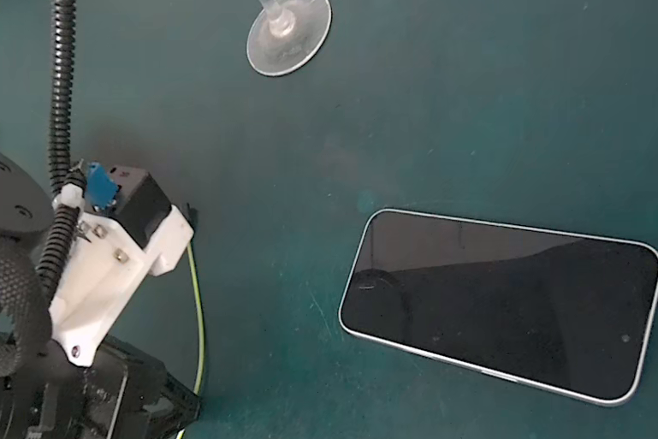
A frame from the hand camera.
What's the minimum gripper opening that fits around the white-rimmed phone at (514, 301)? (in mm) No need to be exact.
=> 72
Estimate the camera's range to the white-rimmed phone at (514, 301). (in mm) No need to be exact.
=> 285
